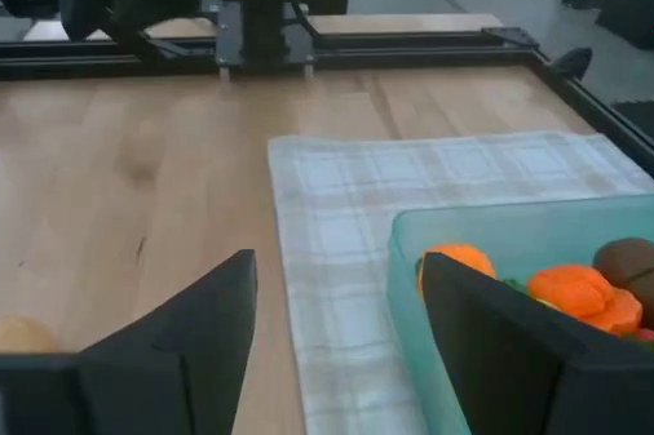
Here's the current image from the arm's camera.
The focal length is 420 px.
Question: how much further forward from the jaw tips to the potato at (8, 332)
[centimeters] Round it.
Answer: 10

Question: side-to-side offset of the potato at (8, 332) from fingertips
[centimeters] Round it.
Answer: left 18

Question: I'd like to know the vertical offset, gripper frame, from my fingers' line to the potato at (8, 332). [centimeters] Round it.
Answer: down 10

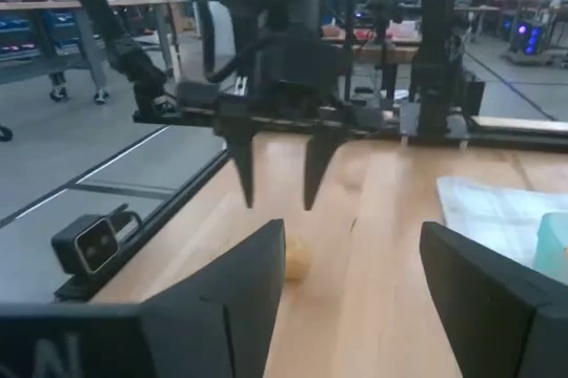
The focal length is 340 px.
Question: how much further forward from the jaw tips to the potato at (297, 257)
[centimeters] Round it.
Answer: 19

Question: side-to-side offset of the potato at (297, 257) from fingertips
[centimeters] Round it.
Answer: left 3

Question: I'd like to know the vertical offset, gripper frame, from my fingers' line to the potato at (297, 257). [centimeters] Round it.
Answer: down 13

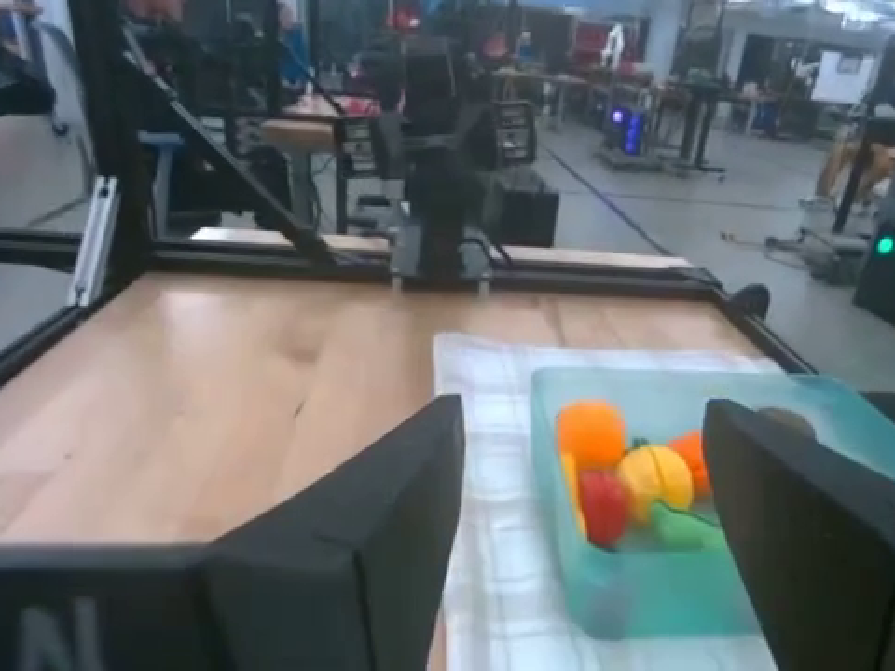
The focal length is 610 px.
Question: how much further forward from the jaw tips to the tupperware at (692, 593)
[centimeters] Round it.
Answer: 15

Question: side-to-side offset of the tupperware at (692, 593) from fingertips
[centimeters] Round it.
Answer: right 8

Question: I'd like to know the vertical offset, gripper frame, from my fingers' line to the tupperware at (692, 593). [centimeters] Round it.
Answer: down 18

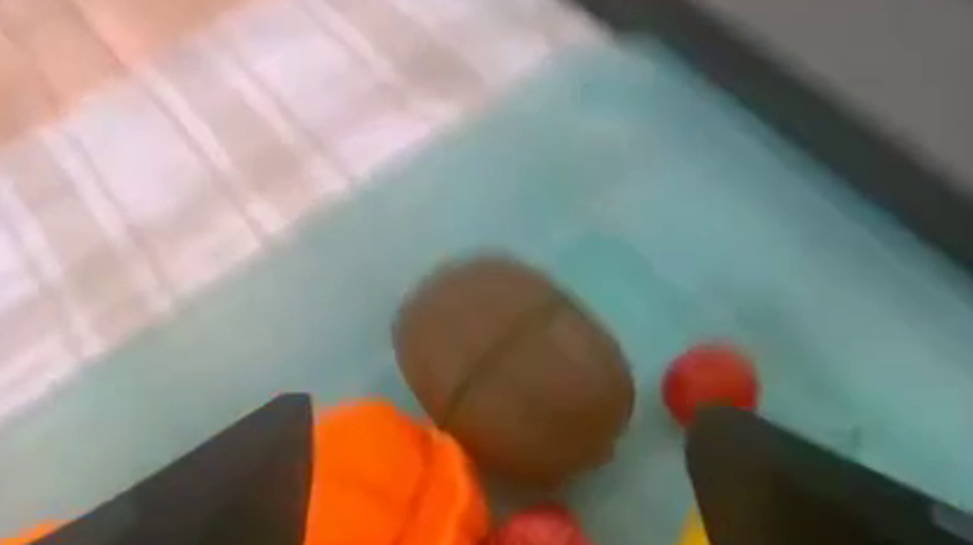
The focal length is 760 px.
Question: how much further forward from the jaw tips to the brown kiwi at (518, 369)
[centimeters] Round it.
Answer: 7

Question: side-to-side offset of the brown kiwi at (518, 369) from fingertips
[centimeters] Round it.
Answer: right 1

